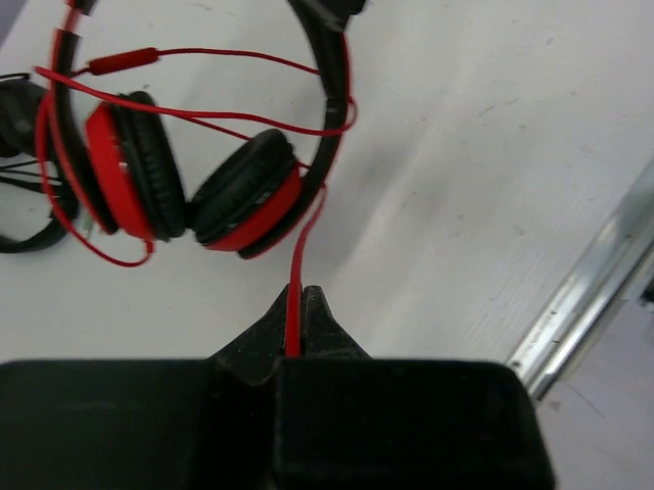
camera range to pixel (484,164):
37 cm
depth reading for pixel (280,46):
43 cm
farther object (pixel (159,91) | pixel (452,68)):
Pixel (159,91)
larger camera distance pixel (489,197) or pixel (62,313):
Pixel (62,313)
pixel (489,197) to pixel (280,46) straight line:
27 cm
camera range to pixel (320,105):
41 cm
